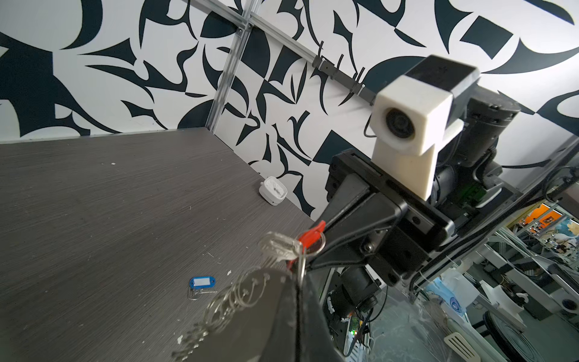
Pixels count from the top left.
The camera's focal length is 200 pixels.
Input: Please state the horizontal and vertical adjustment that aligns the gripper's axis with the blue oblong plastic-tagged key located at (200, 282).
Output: 0.189 metres to the left, 0.272 metres down
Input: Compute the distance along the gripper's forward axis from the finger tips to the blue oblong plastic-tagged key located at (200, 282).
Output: 0.208 metres
